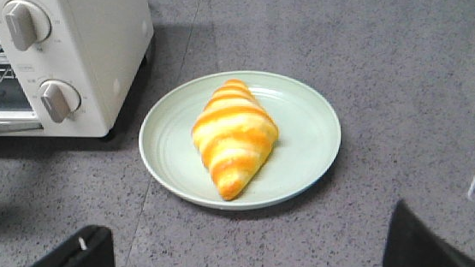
[INFO] object width the bread: 7.6 centimetres
[INFO] d(the bread near 234,133, the plate near 306,146): 8.2 centimetres
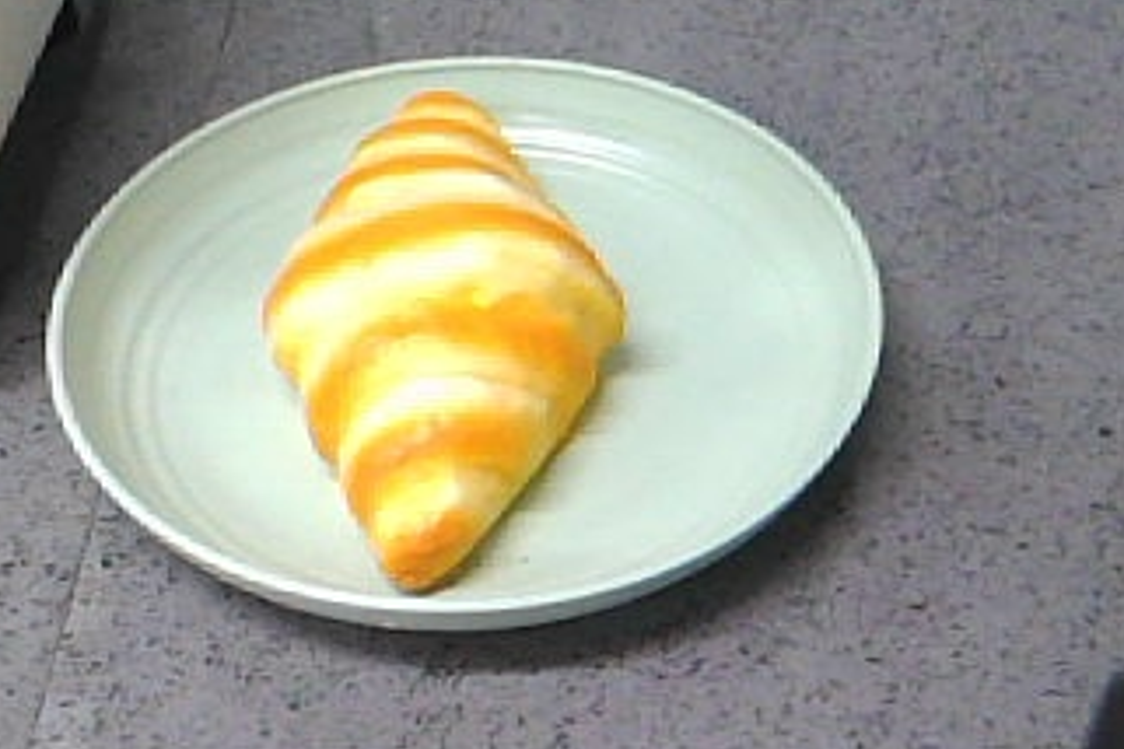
[INFO] d(the bread near 446,316, the plate near 740,376): 8.1 centimetres
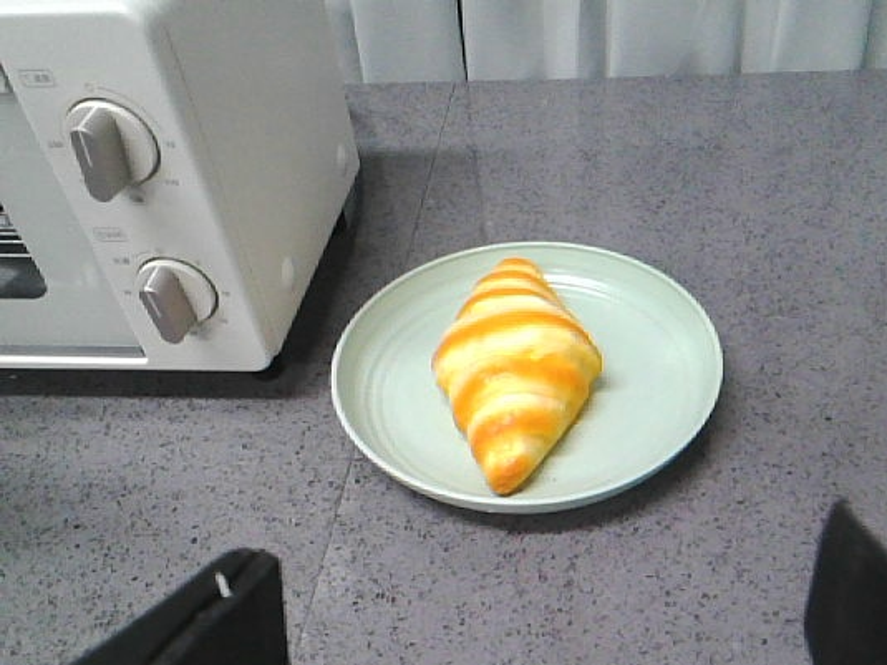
[INFO] d(the plate near 654,397, the bread near 518,364): 7.9 centimetres
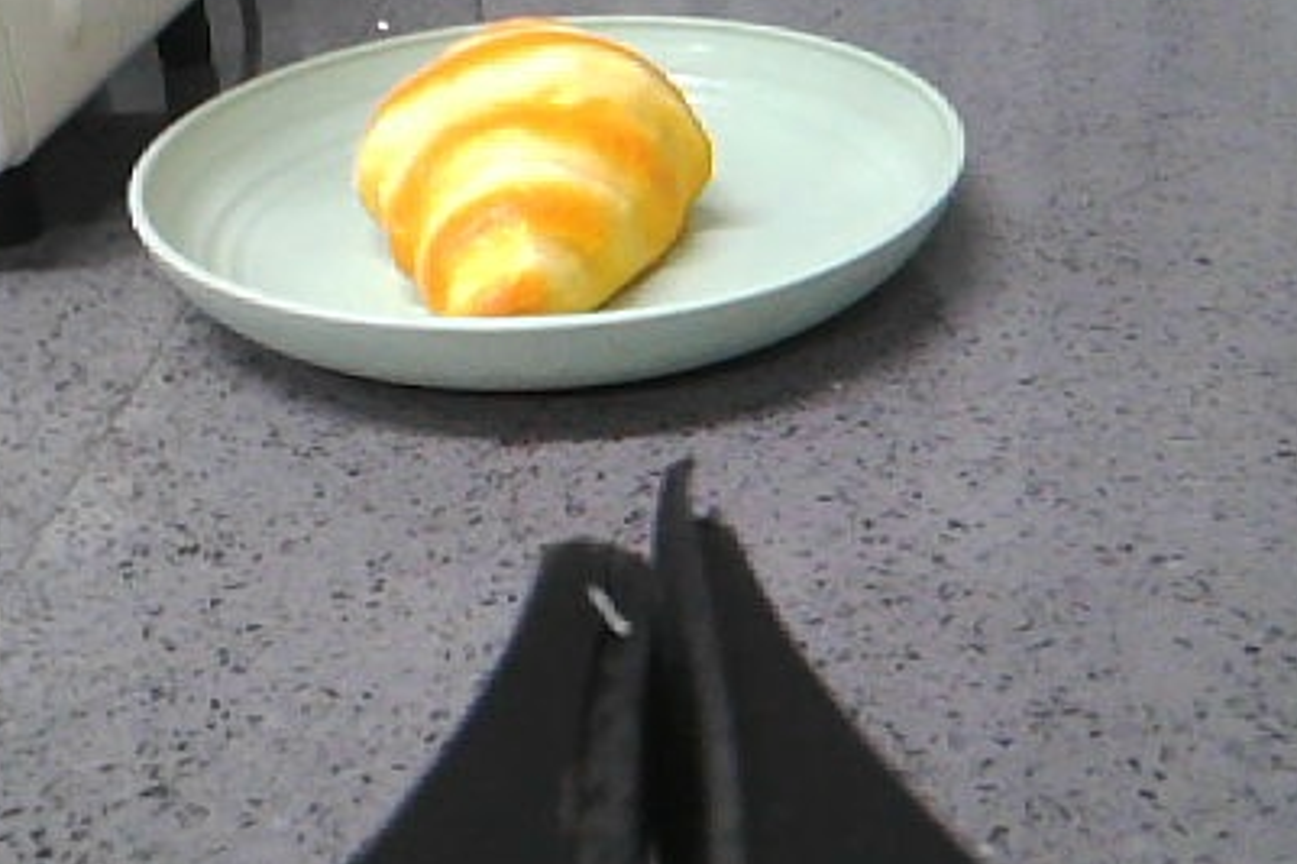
[INFO] d(the bread near 535,169, the plate near 836,144): 11.1 centimetres
